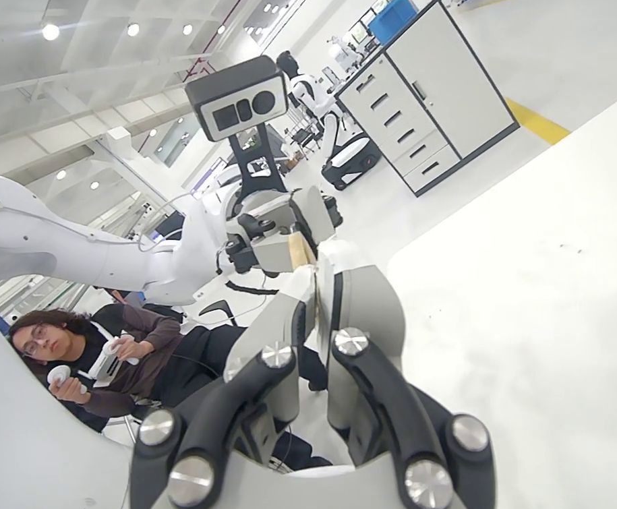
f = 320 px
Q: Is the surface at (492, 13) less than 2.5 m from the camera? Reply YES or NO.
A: NO
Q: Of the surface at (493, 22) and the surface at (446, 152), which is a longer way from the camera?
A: the surface at (493, 22)
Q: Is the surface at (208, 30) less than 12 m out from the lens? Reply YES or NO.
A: YES
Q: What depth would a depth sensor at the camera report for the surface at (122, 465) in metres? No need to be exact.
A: ~0.4 m
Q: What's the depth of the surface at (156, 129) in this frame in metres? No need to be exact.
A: ~5.3 m
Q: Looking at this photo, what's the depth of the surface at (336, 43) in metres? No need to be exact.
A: ~5.2 m
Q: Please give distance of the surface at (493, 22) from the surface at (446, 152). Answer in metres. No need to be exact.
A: ~3.2 m
